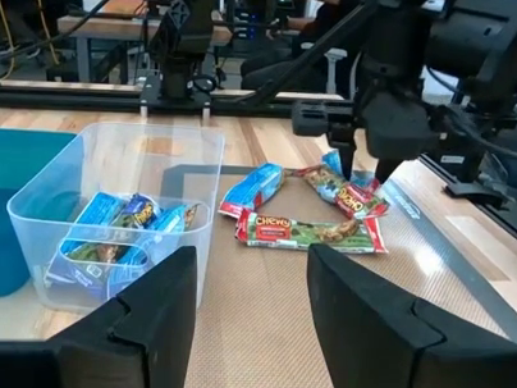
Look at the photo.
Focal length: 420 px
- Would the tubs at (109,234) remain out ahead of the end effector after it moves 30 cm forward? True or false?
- False
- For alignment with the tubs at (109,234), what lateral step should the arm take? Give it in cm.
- 7.9 cm left
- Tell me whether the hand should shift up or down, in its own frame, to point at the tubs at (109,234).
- Down
